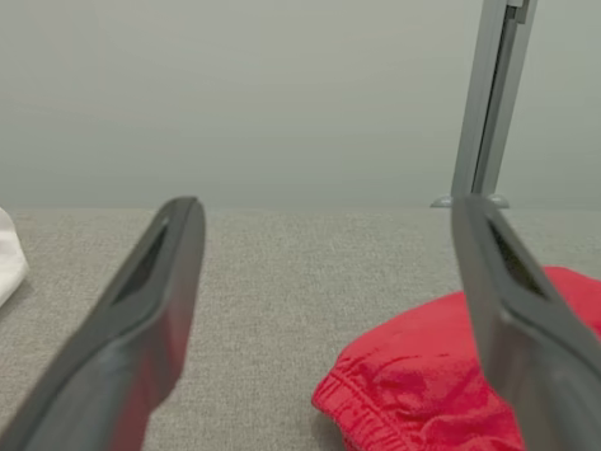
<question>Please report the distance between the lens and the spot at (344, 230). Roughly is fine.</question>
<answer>18 inches.</answer>
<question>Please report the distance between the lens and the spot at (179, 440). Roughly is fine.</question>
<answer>11 inches.</answer>
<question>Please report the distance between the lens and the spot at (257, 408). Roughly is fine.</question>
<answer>12 inches.</answer>
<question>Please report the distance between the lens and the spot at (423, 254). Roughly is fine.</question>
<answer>17 inches.</answer>
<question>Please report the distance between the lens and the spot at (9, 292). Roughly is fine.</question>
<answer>14 inches.</answer>
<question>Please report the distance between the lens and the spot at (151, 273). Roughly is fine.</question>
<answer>3 inches.</answer>
